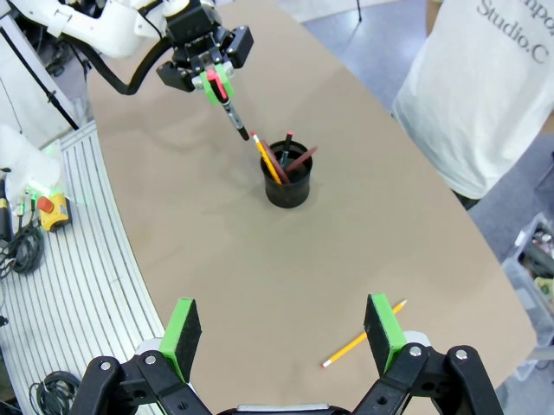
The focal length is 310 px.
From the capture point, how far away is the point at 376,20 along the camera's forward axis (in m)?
2.10

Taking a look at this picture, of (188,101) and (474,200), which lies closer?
(188,101)

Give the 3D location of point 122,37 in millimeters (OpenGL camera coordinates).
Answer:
(-263, 303, -429)

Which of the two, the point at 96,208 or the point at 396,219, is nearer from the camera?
the point at 396,219

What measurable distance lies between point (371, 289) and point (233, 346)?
25.2 cm

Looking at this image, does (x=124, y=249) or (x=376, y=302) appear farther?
(x=124, y=249)

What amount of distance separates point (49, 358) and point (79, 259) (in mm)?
282

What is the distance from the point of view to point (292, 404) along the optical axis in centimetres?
45.1

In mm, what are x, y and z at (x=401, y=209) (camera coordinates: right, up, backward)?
(232, 11, -559)

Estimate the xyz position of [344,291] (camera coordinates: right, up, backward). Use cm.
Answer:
(11.3, -12.9, -51.4)

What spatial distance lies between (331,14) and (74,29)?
229.8 centimetres

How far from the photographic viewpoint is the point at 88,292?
2.169 feet

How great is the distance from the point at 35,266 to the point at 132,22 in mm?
686

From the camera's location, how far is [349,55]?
1947mm

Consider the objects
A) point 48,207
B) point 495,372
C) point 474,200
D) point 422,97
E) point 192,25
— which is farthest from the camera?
point 474,200

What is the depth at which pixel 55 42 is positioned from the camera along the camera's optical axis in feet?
7.46

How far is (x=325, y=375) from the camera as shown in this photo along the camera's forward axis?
46.5 cm

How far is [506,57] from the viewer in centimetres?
38.6

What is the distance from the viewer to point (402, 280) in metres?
0.51

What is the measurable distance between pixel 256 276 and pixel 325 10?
2.41 metres

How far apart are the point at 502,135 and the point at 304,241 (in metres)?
0.46

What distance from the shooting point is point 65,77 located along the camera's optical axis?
2.07 meters

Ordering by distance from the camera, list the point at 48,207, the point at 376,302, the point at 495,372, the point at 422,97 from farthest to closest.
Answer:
the point at 48,207
the point at 422,97
the point at 495,372
the point at 376,302
